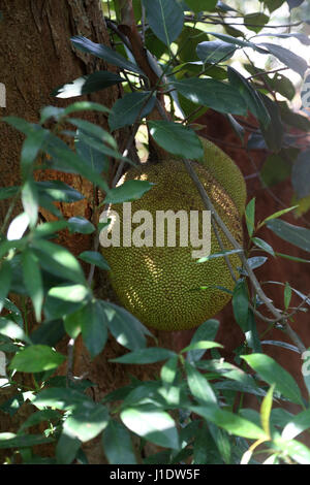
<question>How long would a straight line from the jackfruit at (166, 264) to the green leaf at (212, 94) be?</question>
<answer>They're about 0.36 m apart.</answer>
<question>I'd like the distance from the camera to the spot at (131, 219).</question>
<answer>About 1.65 m.</answer>
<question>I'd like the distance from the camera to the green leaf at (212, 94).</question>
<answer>Estimated at 1.45 m.</answer>
